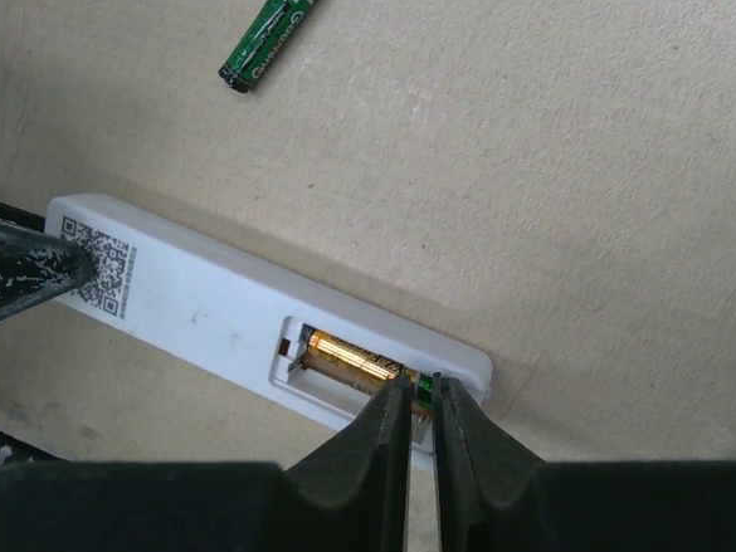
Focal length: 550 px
Q1. In this picture, how far from the camera is the surface at (632, 20)? Answer in metres.
A1. 0.133 metres.

Q2. What distance is the surface at (263, 449) from the camera at? Answer in metres.
A2. 0.203 metres.

Q3. Give me the depth of the surface at (140, 330). Answer in metres.
A3. 0.182 metres.

Q4. is the surface at (554, 5) behind the surface at (199, 30) depth-wise
A4. No.

Q5. distance camera the surface at (425, 502)
Answer in metres.
A5. 0.184 metres.

Q6. What's the z-distance of the surface at (206, 327) from the camera? Answer in metres.
A6. 0.173 metres.

Q7. Compute the norm of the vector from the surface at (632, 20) to the surface at (140, 330). Answer in metres.
A7. 0.169 metres.

